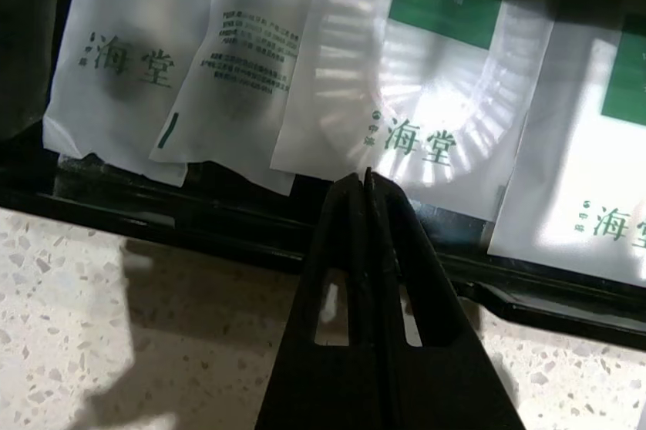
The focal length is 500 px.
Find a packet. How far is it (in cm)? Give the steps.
Location: (138, 15)
Edges: (63, 40), (191, 59)
Apparent size = √((191 − 63)² + (59 − 40)²) = 129 px
Actual size ≈ 3.4 cm
Depth = focal length × actual size / apparent size = 500 × 3.4 / 129 = 13.2 cm
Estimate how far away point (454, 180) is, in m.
0.14
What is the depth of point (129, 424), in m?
0.17
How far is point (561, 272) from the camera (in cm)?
14.6
